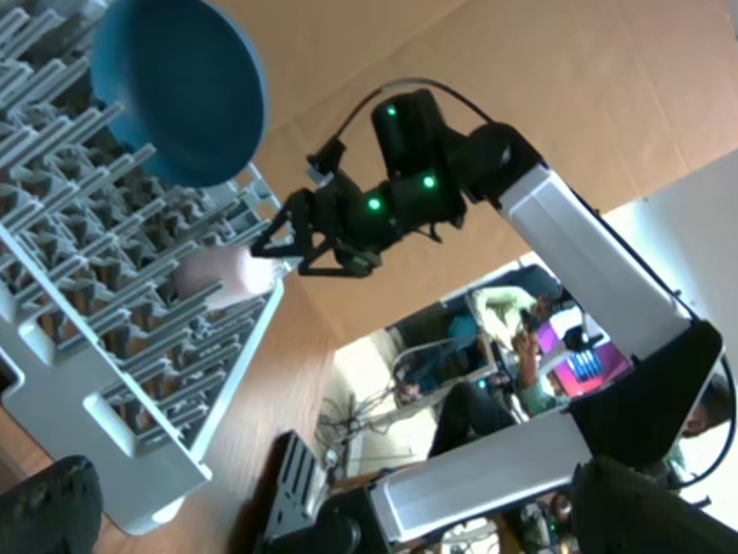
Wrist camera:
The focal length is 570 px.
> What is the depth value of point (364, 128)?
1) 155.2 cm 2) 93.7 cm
2
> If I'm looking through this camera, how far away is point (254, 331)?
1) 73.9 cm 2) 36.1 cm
1
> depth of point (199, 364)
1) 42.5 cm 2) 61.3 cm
2
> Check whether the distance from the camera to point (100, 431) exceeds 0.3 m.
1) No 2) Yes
2
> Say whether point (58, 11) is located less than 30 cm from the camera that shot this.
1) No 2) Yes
1
